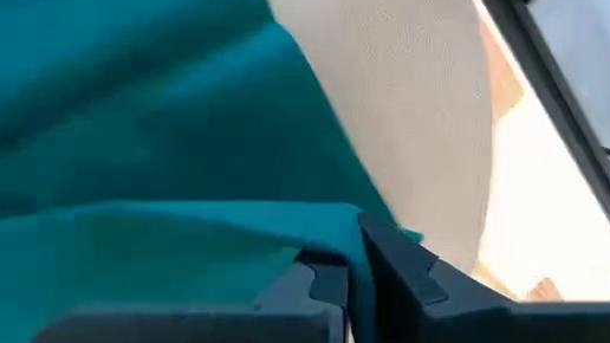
Q: depth from camera for pixel [493, 34]
Measure in centimeters. Tell me briefly.
A: The depth is 18.0 cm.
Q: Pixel [579, 260] and pixel [199, 108]: which one is nearer to the camera? Tell me briefly.
A: Going with pixel [199, 108].
Q: farther from camera: pixel [569, 89] or pixel [40, 194]? Tell me briefly.
A: That's pixel [569, 89].
Q: Give an estimate of the distance between pixel [579, 260] and pixel [569, 89]. Measure in centimeters. Tell me briefly.
A: Close to 10.2 cm.
Q: Tell me the distance from the camera to pixel [362, 38]. Measure in centimeters. Tell me briefly.
A: The depth is 16.4 cm.
Q: distance camera pixel [5, 161]
Measure in centimeters. Tell me briefly.
A: That's 13.9 cm.
